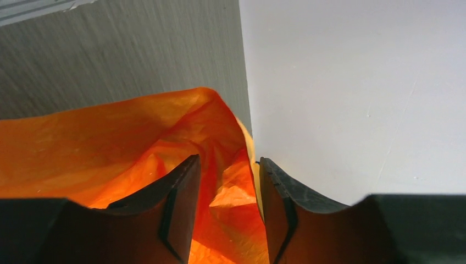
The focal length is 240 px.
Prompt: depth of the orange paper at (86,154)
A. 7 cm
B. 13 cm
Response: B

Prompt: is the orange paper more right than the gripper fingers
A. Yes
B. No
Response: B

